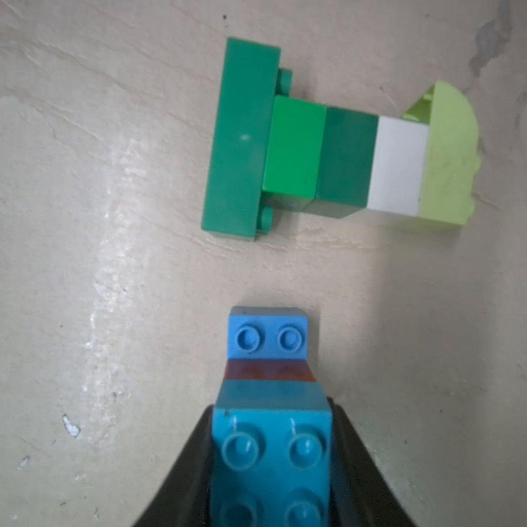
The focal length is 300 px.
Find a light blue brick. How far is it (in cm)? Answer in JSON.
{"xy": [271, 421], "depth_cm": 7.1}
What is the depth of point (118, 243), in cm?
12.0
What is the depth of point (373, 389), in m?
0.127
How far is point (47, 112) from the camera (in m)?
0.118
